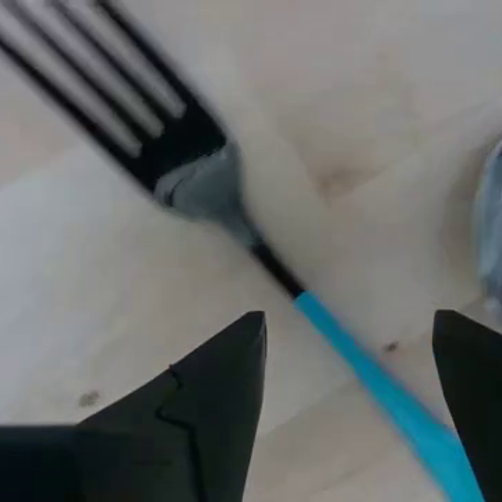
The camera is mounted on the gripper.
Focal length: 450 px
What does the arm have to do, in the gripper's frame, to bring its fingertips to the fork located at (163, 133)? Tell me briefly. 4.6 centimetres left, 4.6 centimetres up and 1.6 centimetres forward in the hand's frame.
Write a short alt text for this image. A blue-handled fork lies on a light surface near the black fingers of a gripper.
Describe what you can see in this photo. A fork with dark tines and a bright blue handle lies diagonally on a pale, wood-like surface. Two black gripper fingers reach in from the bottom of the view. Part of a shiny, greyish rounded object shows at the right edge.
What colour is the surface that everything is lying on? The surface is a pale beige, like light wood.
